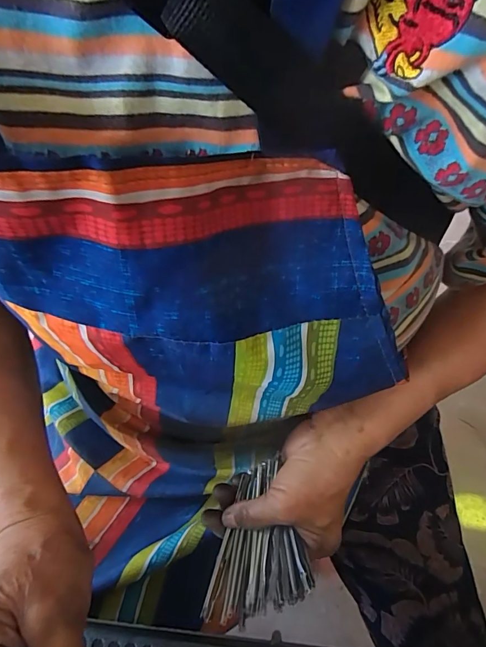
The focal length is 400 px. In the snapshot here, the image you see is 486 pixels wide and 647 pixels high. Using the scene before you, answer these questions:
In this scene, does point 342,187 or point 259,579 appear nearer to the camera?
point 342,187

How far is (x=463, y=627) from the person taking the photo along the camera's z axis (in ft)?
1.06

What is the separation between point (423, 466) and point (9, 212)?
1.285 ft

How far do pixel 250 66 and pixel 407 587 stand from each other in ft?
1.37

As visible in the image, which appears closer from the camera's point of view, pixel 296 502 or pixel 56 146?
pixel 56 146

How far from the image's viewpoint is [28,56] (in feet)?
0.51

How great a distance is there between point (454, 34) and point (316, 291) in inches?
3.70

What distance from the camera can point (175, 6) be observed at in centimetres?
13.9

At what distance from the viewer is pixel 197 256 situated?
152 millimetres

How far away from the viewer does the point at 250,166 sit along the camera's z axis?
0.16m

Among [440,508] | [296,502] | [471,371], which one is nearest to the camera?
[296,502]

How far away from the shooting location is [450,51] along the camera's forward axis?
134mm

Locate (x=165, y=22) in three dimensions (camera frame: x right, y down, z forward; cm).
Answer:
(-2.3, -9.2, 14.3)

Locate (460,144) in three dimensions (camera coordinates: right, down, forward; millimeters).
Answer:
(87, -69, 163)

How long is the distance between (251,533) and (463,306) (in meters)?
0.24

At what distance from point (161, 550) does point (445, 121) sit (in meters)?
0.37

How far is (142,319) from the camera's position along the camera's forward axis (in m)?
0.16

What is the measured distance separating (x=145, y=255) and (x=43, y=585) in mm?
168

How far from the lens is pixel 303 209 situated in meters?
0.17

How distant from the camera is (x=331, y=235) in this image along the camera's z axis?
174 millimetres

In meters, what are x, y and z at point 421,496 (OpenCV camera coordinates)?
(0.178, 0.173, 0.363)

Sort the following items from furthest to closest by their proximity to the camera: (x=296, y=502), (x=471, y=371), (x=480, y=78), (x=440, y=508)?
1. (x=440, y=508)
2. (x=471, y=371)
3. (x=296, y=502)
4. (x=480, y=78)

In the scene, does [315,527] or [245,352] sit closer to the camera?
[245,352]
